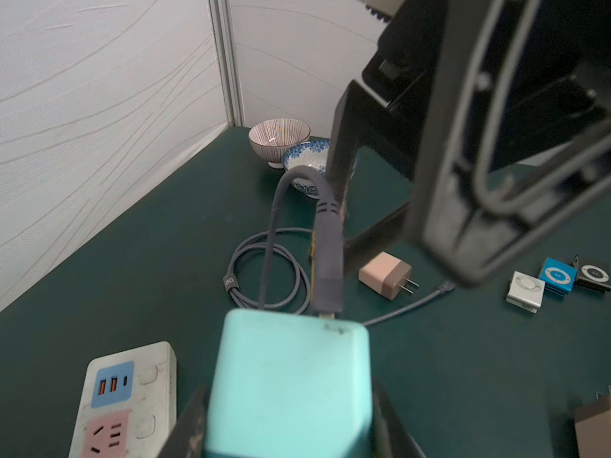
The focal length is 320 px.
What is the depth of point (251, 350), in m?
0.083
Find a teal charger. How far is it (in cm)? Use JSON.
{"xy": [289, 415], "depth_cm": 7.6}
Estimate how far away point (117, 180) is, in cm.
53.9
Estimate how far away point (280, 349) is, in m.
0.083
